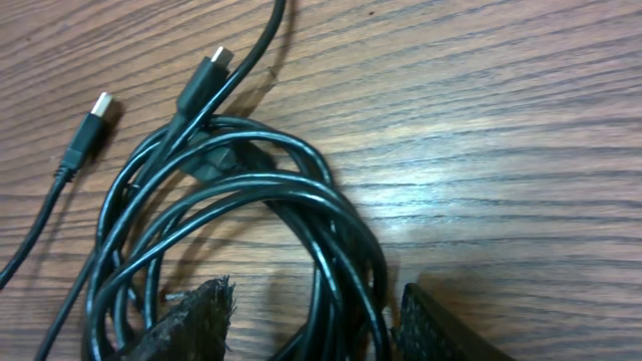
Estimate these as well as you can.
Operator: How far is the point at [476, 189] to the point at [344, 193]? In inches, please. Just the number.
Robot: 2
Operator: From the camera, how far is the point at [298, 258]? In inches, please. Just the number.
Robot: 5
Operator: Find the real distance, not the image one, between the point at [298, 258] and the point at [125, 213]. In inches, please. Just the number.
Robot: 3
Operator: Depth reading at the point at [280, 142]? In inches, please. Just the number.
Robot: 5
Operator: Need depth of the point at [344, 193] from the camera. In inches, please. Just the number.
Robot: 5
Operator: i need the depth for the point at [476, 189]
In inches, please. Just the number.
Robot: 4
Operator: how far away is the point at [520, 92] from the point at [280, 142]
In inches, please. Just the number.
Robot: 4
Operator: distance from camera to the point at [125, 213]? In inches, please. Just the number.
Robot: 5
